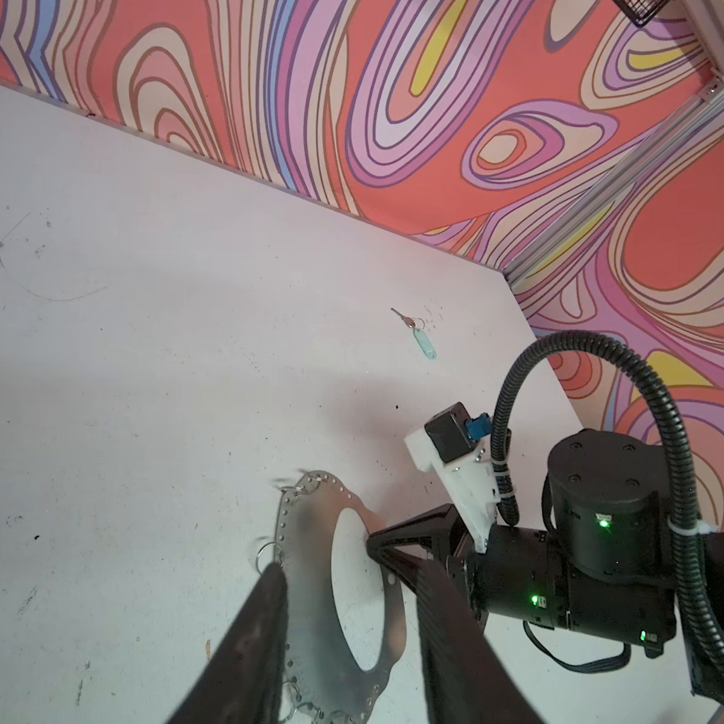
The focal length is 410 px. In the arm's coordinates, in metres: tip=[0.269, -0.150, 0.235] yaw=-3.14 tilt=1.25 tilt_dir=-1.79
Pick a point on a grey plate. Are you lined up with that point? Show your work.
Grey plate: pixel (335, 695)
Where the gripper would land if it went straight down: (136, 679)
Gap right in the picture: about 0.133 m
Gap up in the picture: about -0.004 m
Picture right, in the arm's axes = (cos(yaw), sin(yaw)) = (cos(-3.14), sin(-3.14)) = (-1.000, -0.002)
Picture up, in the arm's axes = (-sin(yaw), cos(yaw)) = (0.002, -1.000)
Move = gap right * picture right + gap up * picture up = 0.133 * (-1.000, -0.002) + (-0.004) * (0.002, -1.000) = (-0.133, 0.004) m
Goal = tip + move = (0.269, -0.150) + (-0.133, 0.004) = (0.136, -0.146) m
Length of the move = sqrt((-0.133)^2 + 0.004^2) = 0.133 m
Lined up (within 0.02 m)? 0.133 >= 0.02, so no
